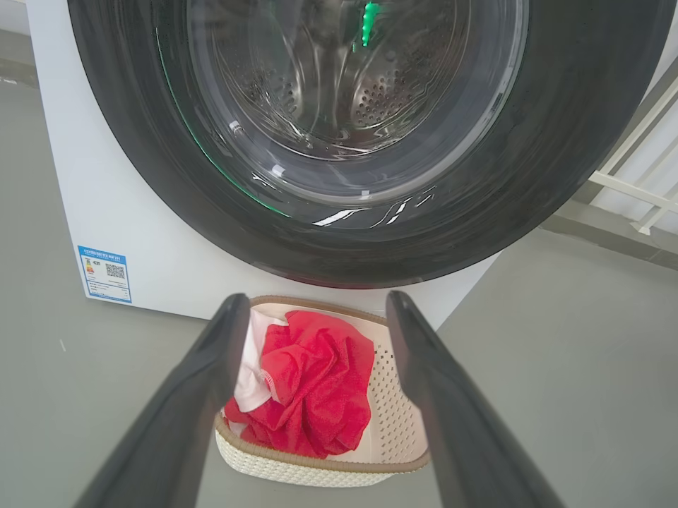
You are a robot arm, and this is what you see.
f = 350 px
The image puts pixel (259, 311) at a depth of 51.0 centimetres.
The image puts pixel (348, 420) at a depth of 46.8 centimetres.
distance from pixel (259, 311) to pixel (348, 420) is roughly 20.2 centimetres
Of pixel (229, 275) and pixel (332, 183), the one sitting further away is pixel (229, 275).
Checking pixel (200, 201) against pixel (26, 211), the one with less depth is pixel (200, 201).
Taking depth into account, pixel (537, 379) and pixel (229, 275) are 72.1 centimetres apart.
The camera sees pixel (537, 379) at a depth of 78.6 centimetres.
